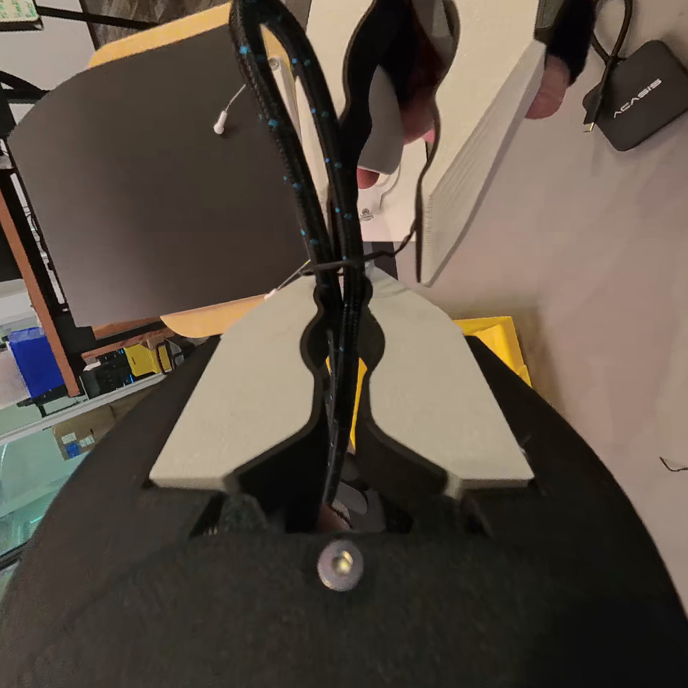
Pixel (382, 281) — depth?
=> 113 millimeters
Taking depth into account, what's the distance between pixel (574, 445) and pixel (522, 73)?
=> 85 millimeters
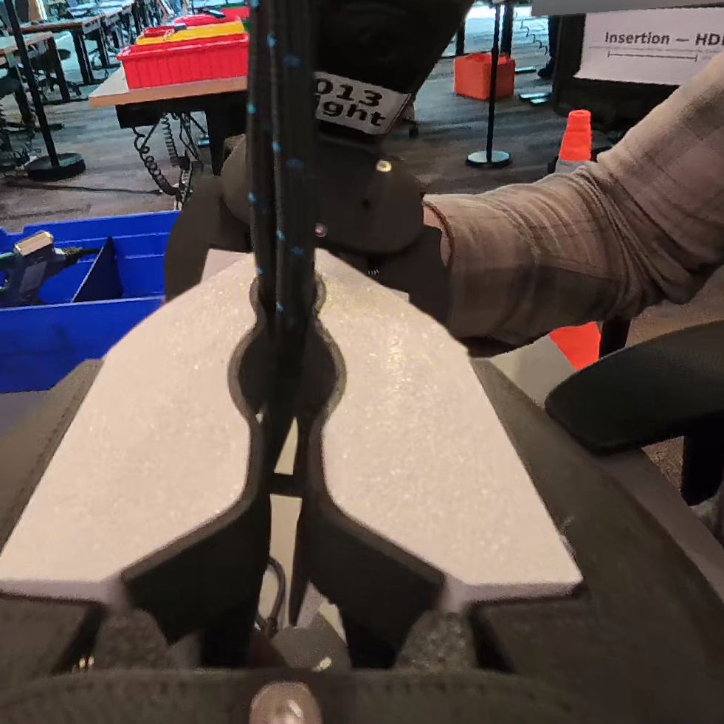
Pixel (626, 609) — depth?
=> 67 millimeters
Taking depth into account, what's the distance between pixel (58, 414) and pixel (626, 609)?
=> 73 millimeters
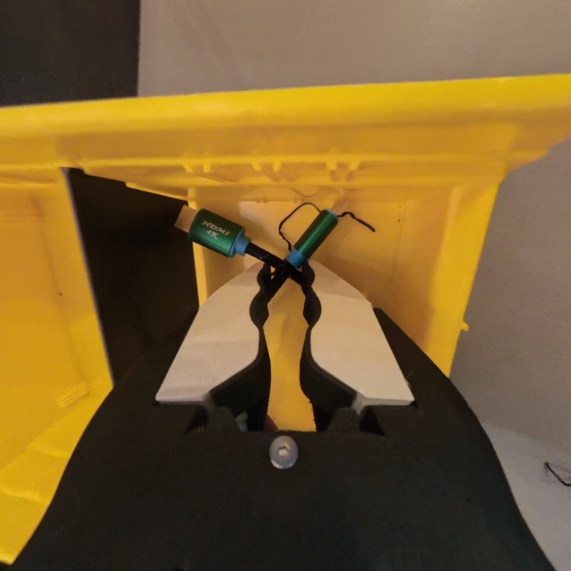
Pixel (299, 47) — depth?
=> 127 millimeters
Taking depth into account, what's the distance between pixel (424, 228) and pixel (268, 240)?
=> 89 millimeters
